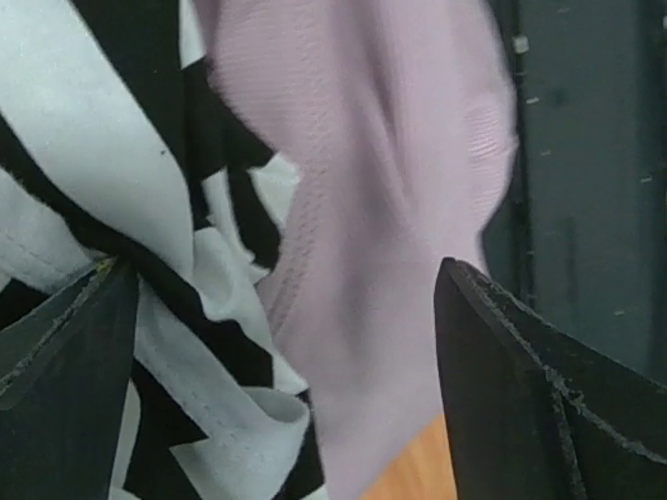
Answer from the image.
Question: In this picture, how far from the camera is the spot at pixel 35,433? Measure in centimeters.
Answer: 8.9

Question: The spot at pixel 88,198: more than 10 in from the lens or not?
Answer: nope

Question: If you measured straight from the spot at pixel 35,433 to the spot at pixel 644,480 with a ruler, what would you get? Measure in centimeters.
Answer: 6.0

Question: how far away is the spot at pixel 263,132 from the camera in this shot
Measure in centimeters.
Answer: 16.4

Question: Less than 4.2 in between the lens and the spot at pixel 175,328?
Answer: nope

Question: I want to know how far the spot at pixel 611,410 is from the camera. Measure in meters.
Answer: 0.085

